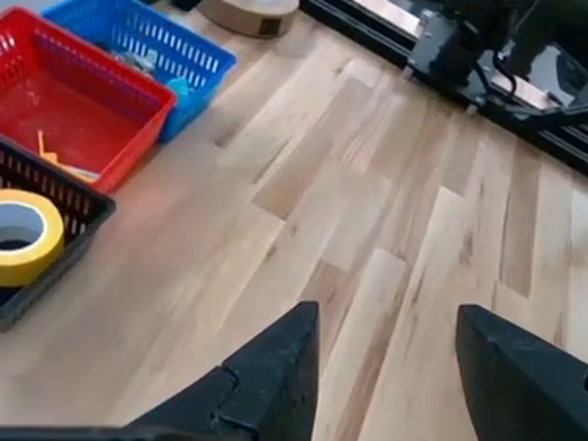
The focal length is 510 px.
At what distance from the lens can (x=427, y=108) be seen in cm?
69.8

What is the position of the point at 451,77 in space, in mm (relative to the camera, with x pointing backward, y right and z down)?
(-723, 228, -207)

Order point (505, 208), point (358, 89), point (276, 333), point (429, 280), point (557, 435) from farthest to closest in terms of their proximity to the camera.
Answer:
point (358, 89) > point (505, 208) > point (429, 280) > point (276, 333) > point (557, 435)

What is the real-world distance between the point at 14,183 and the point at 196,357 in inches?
7.19

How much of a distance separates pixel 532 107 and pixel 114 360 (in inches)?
27.08

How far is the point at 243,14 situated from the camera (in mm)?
639

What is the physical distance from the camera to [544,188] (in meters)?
0.67

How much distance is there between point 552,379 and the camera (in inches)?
2.63

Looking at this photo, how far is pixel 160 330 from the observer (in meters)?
0.38

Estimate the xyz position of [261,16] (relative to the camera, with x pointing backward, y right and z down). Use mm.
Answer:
(-643, -38, -251)

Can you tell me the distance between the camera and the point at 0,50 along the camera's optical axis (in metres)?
0.45

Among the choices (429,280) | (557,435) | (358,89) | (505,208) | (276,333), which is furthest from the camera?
(358,89)

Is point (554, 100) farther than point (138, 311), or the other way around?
point (554, 100)

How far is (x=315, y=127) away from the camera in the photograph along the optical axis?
589 mm

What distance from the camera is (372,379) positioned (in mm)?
405

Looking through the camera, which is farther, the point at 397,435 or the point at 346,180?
the point at 346,180

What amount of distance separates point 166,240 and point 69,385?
0.14m

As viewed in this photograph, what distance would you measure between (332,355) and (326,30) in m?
0.51

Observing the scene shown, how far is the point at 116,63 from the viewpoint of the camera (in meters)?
0.44

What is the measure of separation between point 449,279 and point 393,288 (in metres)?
0.07

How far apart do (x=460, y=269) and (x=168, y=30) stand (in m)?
0.39

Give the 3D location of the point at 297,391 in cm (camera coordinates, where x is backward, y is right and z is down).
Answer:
(-8.0, 0.1, 2.7)

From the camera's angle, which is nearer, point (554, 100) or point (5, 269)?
point (5, 269)
